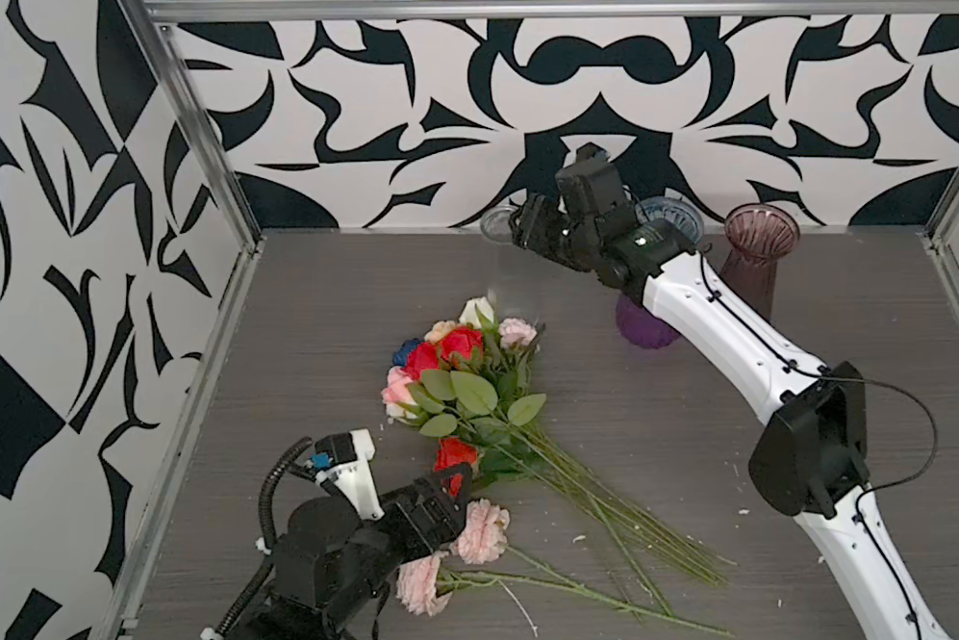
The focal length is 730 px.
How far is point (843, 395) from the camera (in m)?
0.626
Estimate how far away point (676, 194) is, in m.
1.242
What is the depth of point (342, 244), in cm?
127.4
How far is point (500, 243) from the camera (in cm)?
95.6
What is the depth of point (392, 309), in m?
1.170
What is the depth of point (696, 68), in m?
1.062
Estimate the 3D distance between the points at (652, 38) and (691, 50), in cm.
6.1
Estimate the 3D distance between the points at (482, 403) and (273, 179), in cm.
58.0
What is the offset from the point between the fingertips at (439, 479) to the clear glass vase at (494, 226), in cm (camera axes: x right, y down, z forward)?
4.8, -29.2, 13.4
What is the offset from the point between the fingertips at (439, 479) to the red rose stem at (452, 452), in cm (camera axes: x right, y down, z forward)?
-0.5, -0.4, 12.8
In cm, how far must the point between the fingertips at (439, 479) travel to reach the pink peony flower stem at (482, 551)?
12.5
